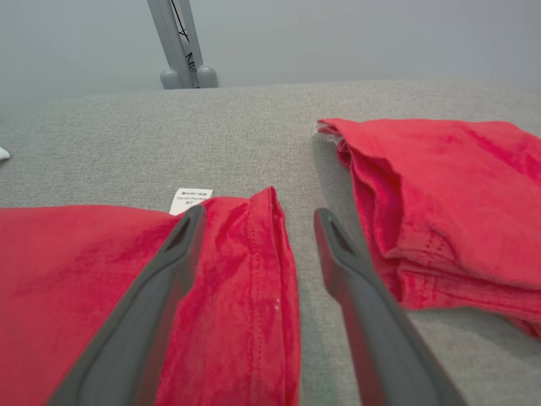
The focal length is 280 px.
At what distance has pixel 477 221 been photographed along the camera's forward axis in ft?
0.38

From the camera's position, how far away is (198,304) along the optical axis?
143mm

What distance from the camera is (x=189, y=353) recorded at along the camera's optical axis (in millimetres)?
133

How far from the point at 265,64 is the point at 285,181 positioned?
0.45m

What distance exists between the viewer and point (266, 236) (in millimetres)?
161

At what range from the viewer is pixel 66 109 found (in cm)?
28.9

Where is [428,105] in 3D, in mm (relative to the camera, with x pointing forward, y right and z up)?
(265, 150, 94)

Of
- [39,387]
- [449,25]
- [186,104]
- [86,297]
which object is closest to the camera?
[39,387]

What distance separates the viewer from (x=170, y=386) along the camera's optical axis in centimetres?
12.4

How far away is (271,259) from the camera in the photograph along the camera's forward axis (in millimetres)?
154

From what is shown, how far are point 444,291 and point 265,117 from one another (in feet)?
0.64

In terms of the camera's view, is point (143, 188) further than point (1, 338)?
Yes

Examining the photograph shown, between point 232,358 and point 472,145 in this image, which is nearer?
point 232,358

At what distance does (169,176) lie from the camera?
20.9 cm

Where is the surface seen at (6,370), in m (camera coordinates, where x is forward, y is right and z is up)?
(0.127, -0.131, -0.083)

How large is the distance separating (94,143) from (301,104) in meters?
0.19

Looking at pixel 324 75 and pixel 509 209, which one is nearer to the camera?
pixel 509 209

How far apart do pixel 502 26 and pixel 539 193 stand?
0.55 m

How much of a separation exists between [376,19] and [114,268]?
575mm

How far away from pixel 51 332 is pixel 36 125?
0.767 ft

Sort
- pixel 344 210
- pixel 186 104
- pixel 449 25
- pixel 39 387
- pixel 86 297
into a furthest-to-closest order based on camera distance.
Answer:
1. pixel 449 25
2. pixel 186 104
3. pixel 344 210
4. pixel 86 297
5. pixel 39 387

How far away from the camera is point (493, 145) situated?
0.567ft

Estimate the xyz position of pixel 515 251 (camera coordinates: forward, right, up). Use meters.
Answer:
(0.110, 0.098, -0.019)
